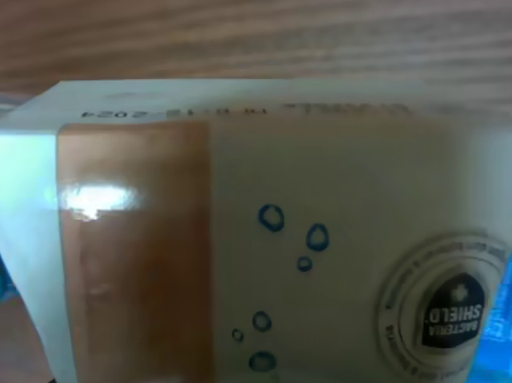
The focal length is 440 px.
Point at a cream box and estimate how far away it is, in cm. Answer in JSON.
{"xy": [266, 252], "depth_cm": 6.4}
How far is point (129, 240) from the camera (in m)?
0.064
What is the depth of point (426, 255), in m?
0.061
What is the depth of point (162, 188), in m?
0.062
